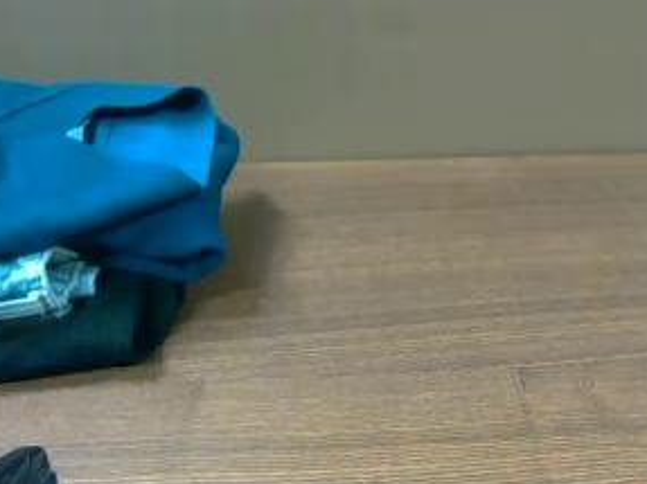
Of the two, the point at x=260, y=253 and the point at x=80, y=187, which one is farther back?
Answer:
point at x=260, y=253
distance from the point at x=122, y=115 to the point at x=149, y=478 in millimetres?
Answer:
226
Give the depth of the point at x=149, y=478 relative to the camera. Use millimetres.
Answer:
334
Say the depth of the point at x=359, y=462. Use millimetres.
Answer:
332
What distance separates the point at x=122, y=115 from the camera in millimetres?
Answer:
463
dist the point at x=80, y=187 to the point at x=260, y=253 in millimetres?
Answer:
133
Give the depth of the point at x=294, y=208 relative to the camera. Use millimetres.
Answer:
554
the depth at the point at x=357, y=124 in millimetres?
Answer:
611
